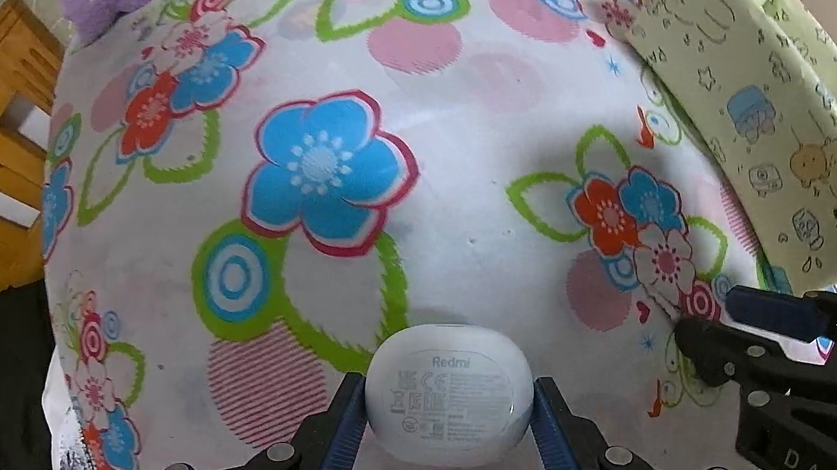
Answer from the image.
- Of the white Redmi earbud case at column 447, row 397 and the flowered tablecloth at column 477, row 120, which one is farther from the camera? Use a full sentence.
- Of the flowered tablecloth at column 477, row 120 and the white Redmi earbud case at column 447, row 397, the one sitting further away is the flowered tablecloth.
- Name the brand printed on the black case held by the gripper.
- The case is white, and it says Redmi.
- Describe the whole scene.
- A black gripper holds a small white case over a white cloth printed with blue, red and pink flowers and green leaves. A pale yellow cloth with little cartoon drawings lies at the upper right. Wooden furniture shows at the left edge, and a bit of something purple is at the top left.
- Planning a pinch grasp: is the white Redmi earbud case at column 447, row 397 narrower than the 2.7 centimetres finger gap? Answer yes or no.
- no
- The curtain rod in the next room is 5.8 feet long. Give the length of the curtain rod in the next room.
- 5.8 feet
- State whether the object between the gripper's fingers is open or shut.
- It's shut.
